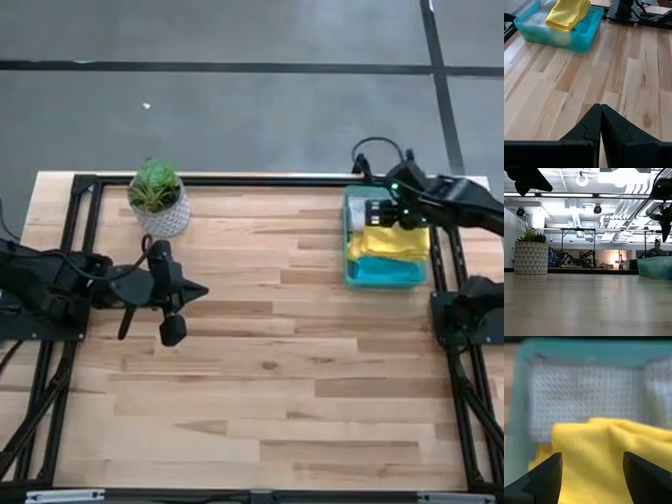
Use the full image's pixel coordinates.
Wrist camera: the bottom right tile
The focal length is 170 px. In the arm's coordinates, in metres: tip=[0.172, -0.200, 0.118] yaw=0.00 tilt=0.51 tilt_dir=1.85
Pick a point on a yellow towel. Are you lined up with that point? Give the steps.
Yellow towel: at (600, 466)
Where the gripper would land: (598, 457)
Gap right in the picture ≈ 0.002 m
Gap up in the picture ≈ -0.009 m
Picture right, in the arm's axes = (cos(yaw), sin(yaw)) = (cos(0.00), sin(0.00)) = (1.000, 0.000)
Picture up, in the arm's axes = (-sin(yaw), cos(yaw)) = (0.000, 1.000)
Move = gap right × picture right + gap up × picture up = 0.002 × (1.000, 0.000) + (-0.009) × (0.000, 1.000) = (0.002, -0.009) m
Target = tip + move = (0.172, -0.200) + (0.002, -0.009) = (0.174, -0.209) m
Distance to move = √(0.002² + (-0.009)²) = 0.009 m
Lined up (within 0.02 m)? 0.009 < 0.02, so yes
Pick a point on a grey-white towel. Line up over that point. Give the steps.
Grey-white towel: at (586, 390)
Where the gripper would land: (598, 457)
Gap right in the picture ≈ -0.014 m
Gap up in the picture ≈ 0.076 m
Picture right, in the arm's axes = (cos(yaw), sin(yaw)) = (cos(0.00), sin(0.00)) = (1.000, 0.000)
Picture up, in the arm's axes = (-sin(yaw), cos(yaw)) = (0.000, 1.000)
Move = gap right × picture right + gap up × picture up = -0.014 × (1.000, 0.000) + 0.076 × (0.000, 1.000) = (-0.014, 0.076) m
Target = tip + move = (0.172, -0.200) + (-0.014, 0.076) = (0.158, -0.124) m
Distance to move = √((-0.014)² + 0.076²) = 0.077 m
Lined up before moving (within 0.02 m)? 0.077 ≥ 0.02, so no
